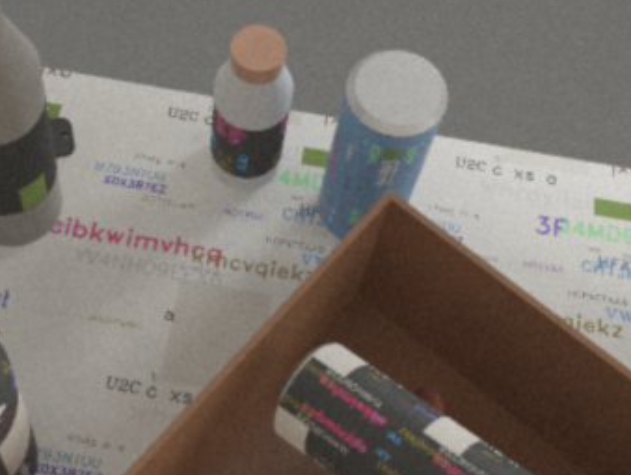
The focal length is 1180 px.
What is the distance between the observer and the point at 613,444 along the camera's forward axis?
0.627 metres

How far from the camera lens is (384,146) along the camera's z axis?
61.6 cm

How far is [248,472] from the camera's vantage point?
2.124 feet

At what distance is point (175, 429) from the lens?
53.3 cm

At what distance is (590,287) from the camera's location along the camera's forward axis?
0.728m

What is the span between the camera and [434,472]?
521mm

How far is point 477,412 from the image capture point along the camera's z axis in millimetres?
679

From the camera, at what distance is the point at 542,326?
591 millimetres
